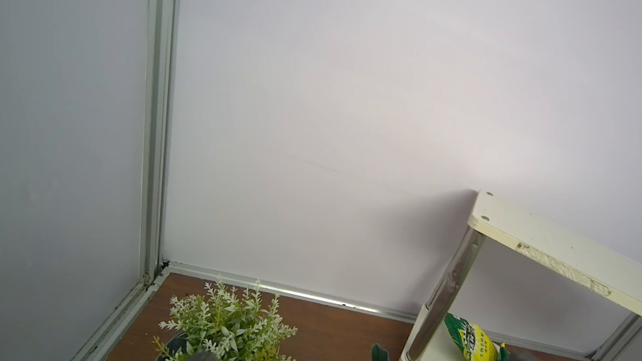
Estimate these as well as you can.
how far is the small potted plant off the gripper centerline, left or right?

Left: 15.3 cm.

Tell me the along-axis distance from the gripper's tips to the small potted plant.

Roughly 18.0 cm.

